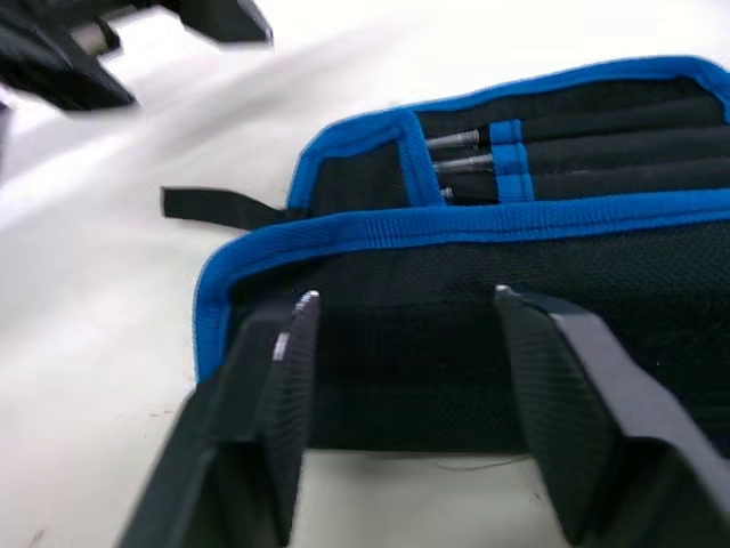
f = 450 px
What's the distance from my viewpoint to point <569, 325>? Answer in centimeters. About 7.2 centimeters from the camera.
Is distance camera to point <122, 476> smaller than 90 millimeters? No.
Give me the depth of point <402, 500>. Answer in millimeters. Roughly 103 millimeters.
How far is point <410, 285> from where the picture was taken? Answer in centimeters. I'd say 10.9 centimeters.
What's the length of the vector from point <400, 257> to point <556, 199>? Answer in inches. Just about 2.2 inches.
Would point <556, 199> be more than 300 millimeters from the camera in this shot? No.
